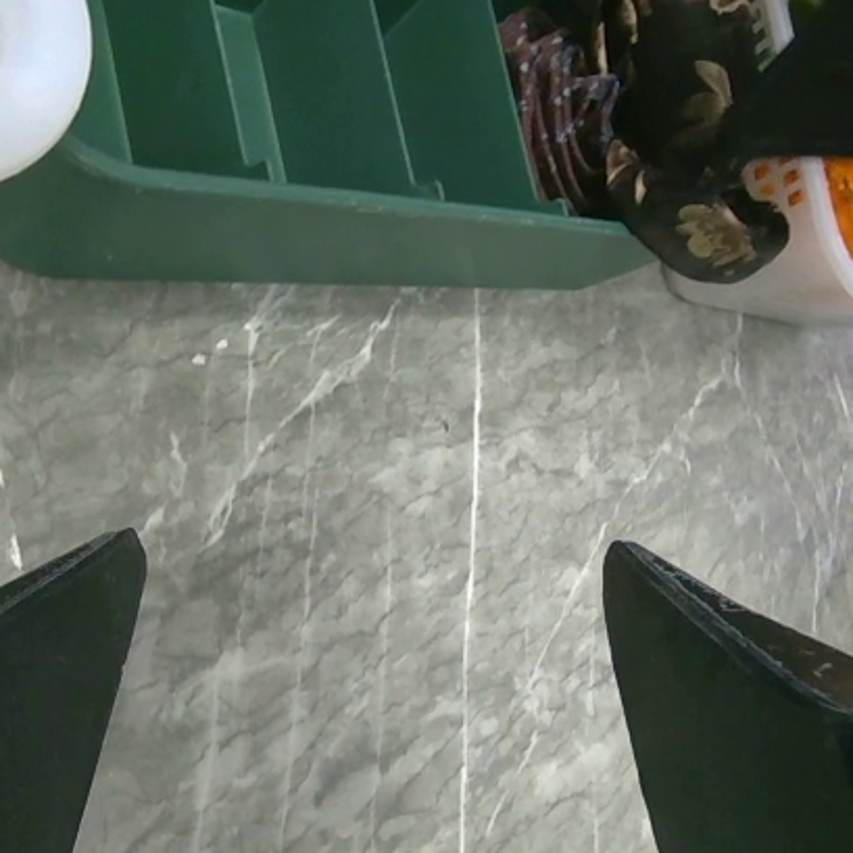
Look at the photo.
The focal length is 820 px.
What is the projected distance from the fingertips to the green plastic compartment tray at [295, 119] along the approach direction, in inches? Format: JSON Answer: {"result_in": 8.0}
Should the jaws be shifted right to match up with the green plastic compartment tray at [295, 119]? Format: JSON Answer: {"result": false}
